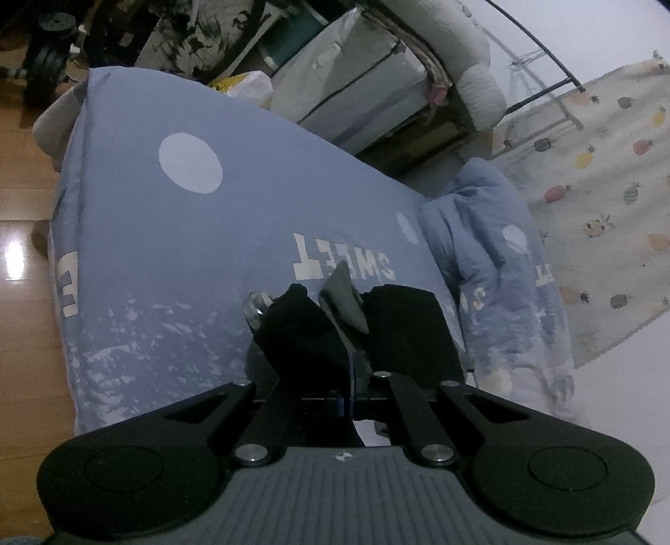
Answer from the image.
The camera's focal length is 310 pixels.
need distance the blue bed sheet at (200, 234) to point (394, 97)
Measure in mm.
Roughly 870 mm in a straight line.
What's the as-the-crow-flies distance from point (124, 109) to point (179, 123) in mm?
I'd say 79 mm.
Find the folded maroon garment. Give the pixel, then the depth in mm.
There isn't a folded maroon garment in this view.
Is a crumpled blue duvet in the frame?
yes
